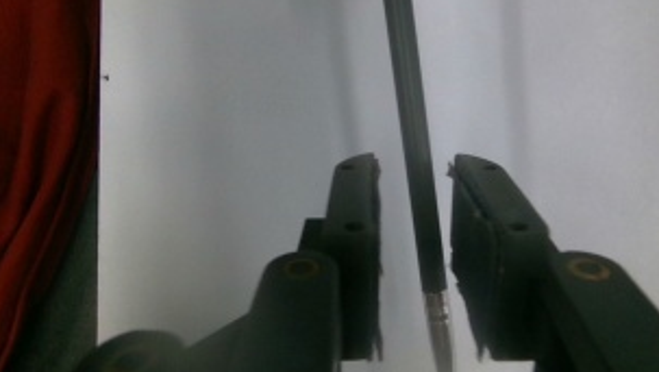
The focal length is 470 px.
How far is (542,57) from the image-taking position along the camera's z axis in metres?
0.152

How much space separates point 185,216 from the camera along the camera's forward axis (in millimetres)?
168

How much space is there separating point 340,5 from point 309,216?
73mm

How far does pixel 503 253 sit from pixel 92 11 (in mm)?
220

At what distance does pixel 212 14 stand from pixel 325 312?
134 millimetres

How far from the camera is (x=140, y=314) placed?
0.171m

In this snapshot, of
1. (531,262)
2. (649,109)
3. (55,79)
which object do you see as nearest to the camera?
(531,262)

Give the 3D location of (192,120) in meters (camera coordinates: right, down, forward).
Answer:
(-0.047, -0.023, 0.167)

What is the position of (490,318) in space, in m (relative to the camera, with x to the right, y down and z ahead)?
(0.027, 0.022, 0.076)

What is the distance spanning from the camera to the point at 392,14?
0.266ft

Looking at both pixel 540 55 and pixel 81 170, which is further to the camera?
pixel 81 170

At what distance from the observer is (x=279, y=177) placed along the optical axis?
164 millimetres

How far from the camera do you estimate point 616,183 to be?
15.1 centimetres

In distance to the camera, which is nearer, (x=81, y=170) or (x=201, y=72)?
(x=201, y=72)

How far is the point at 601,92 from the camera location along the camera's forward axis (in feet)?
0.494

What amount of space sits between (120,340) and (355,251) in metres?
0.035

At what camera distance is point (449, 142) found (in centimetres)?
15.7

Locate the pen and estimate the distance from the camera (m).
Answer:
[405,68], 0.098 m
